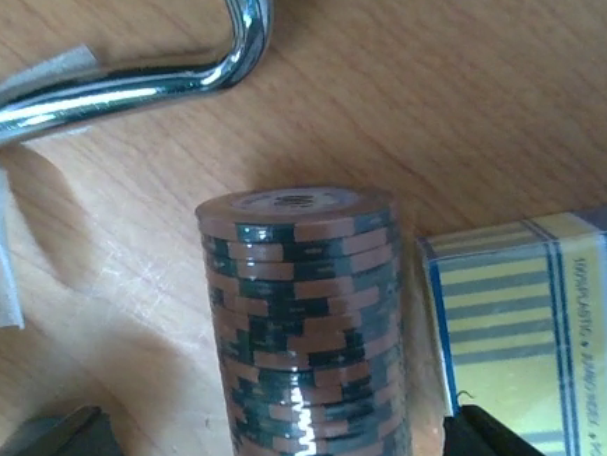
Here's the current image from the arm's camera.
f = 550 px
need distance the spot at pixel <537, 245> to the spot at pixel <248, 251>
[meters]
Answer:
About 0.057 m apart.
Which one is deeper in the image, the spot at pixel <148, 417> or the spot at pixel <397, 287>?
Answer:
The spot at pixel <148, 417> is farther.
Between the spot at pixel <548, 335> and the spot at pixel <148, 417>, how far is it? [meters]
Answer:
The distance is about 0.104 m.
